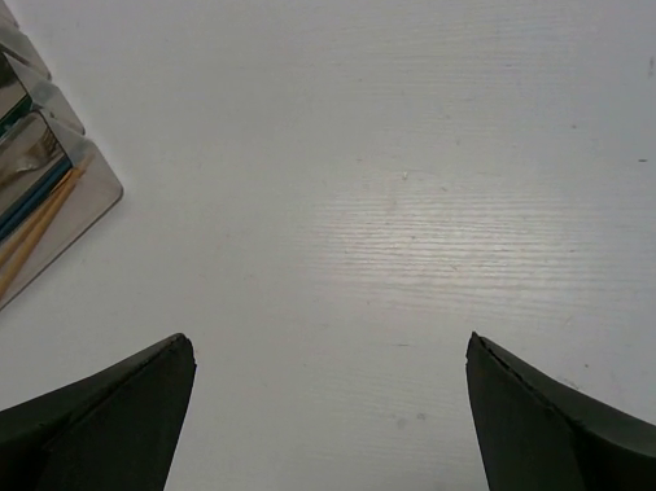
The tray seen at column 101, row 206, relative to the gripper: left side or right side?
Left.

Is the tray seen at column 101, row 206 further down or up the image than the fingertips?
Up.

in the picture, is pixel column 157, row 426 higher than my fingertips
No.

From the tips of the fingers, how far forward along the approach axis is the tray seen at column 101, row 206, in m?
About 0.267 meters.

